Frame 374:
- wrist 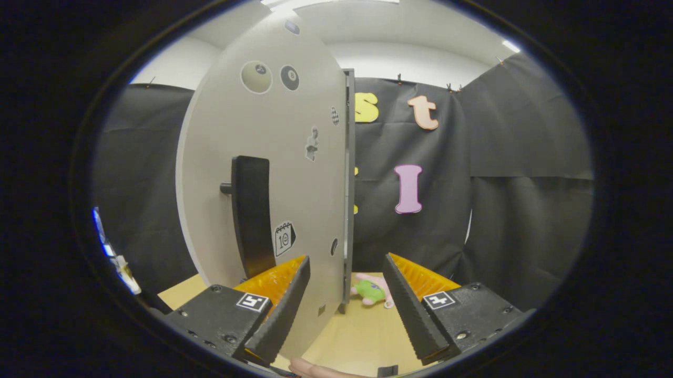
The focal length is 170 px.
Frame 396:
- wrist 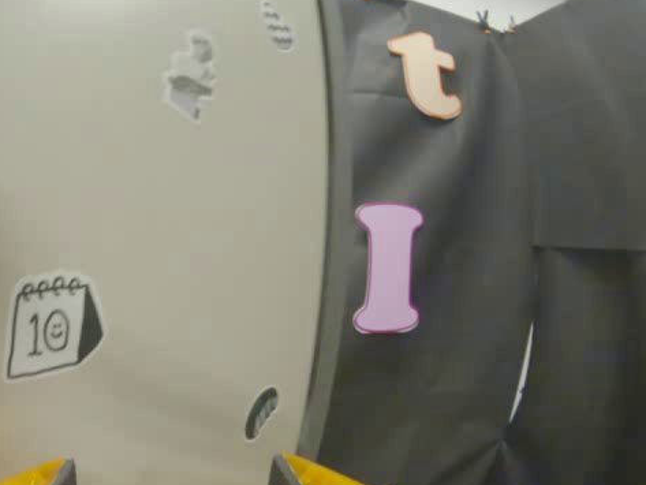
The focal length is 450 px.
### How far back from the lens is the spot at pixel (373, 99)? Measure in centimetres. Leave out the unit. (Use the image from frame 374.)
89.7

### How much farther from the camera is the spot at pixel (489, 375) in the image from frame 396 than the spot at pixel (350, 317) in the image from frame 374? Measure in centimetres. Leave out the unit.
57.3

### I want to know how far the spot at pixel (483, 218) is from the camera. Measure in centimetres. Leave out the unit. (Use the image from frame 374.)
74.0

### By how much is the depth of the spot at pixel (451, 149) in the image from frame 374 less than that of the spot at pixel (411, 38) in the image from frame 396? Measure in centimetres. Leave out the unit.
19.0

